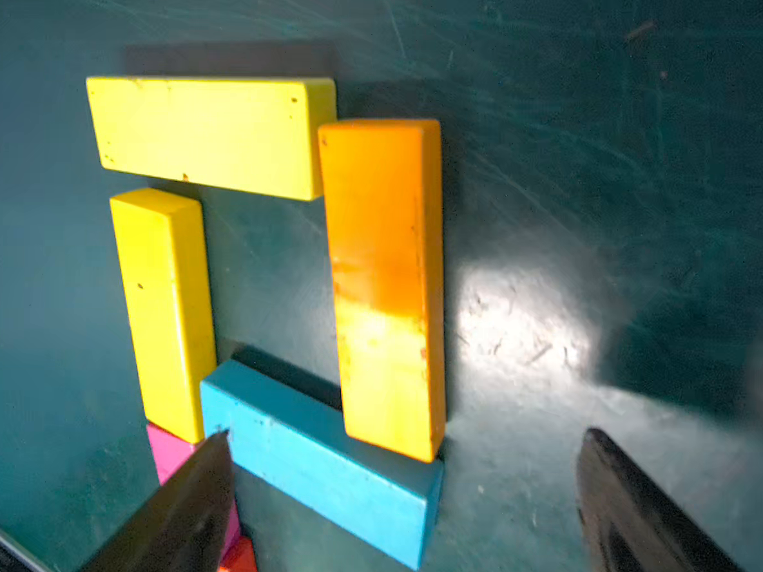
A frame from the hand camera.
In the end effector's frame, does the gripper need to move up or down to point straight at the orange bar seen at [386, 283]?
Up.

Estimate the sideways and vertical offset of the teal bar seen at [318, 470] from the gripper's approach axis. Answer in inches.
Left: 1.0 inches, then down: 1.7 inches.

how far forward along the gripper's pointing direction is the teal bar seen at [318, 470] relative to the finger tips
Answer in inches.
1.2 inches.

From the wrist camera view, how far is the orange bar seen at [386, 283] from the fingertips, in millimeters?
41 millimeters.

